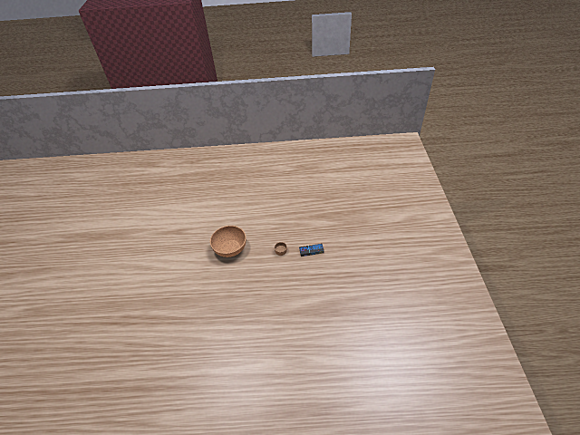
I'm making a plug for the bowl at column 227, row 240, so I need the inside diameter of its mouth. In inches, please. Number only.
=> 4.0
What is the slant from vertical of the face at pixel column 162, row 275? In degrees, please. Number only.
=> 90
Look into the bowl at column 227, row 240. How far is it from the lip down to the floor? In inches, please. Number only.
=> 1.6
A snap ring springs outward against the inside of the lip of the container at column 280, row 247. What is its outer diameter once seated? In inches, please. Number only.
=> 1.4
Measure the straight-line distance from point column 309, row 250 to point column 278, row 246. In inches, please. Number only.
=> 3.8
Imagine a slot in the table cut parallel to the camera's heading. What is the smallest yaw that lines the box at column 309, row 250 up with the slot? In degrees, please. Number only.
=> 84
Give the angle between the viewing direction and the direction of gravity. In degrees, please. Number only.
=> 42
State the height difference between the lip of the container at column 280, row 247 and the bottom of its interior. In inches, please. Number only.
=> 0.6
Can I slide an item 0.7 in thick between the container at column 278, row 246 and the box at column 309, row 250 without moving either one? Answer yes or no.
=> Yes.
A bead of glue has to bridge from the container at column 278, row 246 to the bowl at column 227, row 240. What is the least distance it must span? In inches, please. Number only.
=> 3.3
